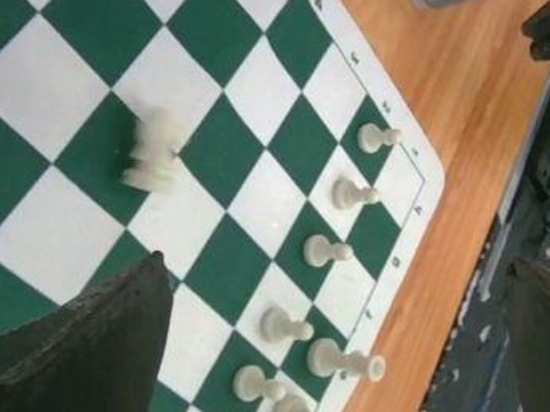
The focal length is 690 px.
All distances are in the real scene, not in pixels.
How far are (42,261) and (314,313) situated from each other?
0.146 metres

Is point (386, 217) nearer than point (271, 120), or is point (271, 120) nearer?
point (271, 120)

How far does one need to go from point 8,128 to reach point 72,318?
0.151 m

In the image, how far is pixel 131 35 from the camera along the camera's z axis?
10.69 inches

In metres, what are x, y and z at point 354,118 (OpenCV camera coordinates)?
(0.043, -0.047, 0.367)

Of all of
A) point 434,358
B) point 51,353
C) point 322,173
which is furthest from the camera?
point 434,358

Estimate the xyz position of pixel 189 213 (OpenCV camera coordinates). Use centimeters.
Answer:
(-3.5, 0.3, 29.3)

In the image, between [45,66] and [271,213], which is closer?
[45,66]

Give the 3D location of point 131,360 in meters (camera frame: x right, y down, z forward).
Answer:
(-0.025, 0.027, 0.125)

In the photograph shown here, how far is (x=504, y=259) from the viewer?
49.6 cm

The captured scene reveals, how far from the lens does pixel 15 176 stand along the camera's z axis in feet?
0.793

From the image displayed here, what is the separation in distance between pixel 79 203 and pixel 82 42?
58mm

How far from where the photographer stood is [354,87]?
1.202 ft

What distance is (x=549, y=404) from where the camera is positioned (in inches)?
4.53

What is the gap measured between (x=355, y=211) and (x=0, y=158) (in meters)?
0.188

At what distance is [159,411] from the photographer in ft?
0.936

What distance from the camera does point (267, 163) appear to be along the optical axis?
32.3 centimetres

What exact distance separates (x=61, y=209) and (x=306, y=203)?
12.8 cm

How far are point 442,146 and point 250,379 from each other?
203mm

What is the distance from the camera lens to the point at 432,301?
428 mm

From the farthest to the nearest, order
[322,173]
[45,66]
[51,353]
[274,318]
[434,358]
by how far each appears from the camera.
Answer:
[434,358], [322,173], [274,318], [45,66], [51,353]

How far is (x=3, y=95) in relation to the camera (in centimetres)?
23.8

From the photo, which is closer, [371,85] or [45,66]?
[45,66]
